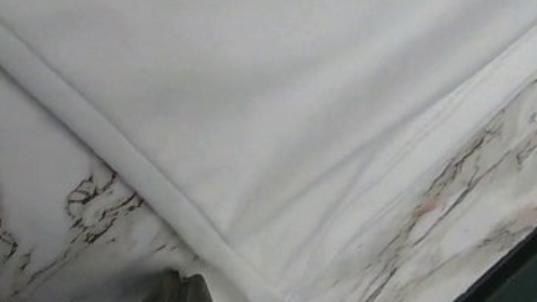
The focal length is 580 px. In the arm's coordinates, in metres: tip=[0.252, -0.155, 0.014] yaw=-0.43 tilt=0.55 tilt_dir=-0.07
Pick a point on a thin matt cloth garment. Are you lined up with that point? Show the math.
Thin matt cloth garment: pixel (271, 31)
Where the gripper would land: (176, 281)
Error right in the picture ≈ 0.021 m
Error up in the picture ≈ 0.064 m
Picture right, in the arm's axes = (cos(yaw), sin(yaw)) = (cos(-0.43), sin(-0.43)) = (0.909, -0.417)
Picture up, in the arm's axes = (-sin(yaw), cos(yaw)) = (0.417, 0.909)
Move = error right × picture right + error up × picture up = 0.021 × (0.909, -0.417) + 0.064 × (0.417, 0.909) = (0.046, 0.049) m
Target = tip + move = (0.252, -0.155) + (0.046, 0.049) = (0.298, -0.106) m
Distance to move = √(0.046² + 0.049²) = 0.067 m
Lined up (within 0.02 m)? 0.067 ≥ 0.02, so no
